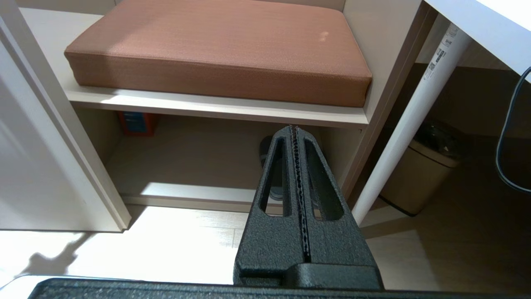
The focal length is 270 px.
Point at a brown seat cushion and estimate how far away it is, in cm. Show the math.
Location: (249, 49)
Endpoints: (80, 35), (363, 58)
Apparent size = √((363 - 80)² + (58 - 35)²) = 284 px
Real size ≈ 65.1 cm
Depth = focal length · real size / apparent size = 270 · 65.1 / 284 = 61.9 cm
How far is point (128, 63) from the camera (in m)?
0.579
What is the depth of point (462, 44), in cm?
39.3
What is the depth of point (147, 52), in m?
0.574
